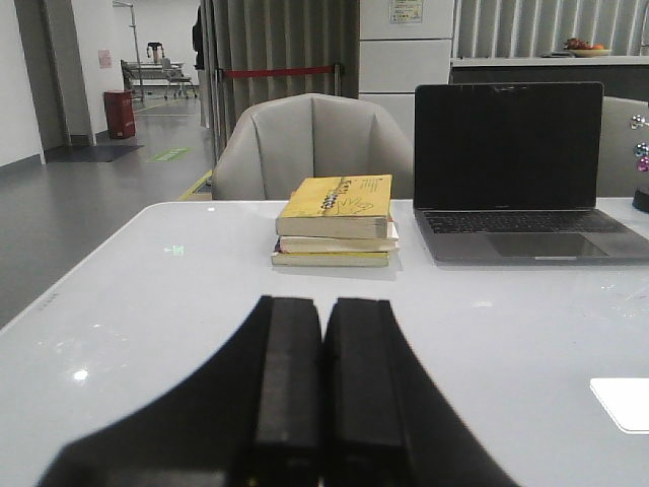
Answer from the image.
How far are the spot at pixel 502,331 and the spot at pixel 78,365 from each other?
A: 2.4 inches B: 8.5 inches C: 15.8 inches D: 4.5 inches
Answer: C
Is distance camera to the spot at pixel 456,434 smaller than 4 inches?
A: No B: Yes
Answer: B
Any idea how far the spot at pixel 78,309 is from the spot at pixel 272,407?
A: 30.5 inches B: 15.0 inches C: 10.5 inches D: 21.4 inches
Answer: D
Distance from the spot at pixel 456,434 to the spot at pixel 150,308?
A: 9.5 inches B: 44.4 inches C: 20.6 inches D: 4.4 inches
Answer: C
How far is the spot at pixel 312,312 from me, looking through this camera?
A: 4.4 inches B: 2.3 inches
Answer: A
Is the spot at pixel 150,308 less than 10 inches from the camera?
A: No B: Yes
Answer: A
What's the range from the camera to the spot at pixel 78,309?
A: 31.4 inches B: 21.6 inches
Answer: B
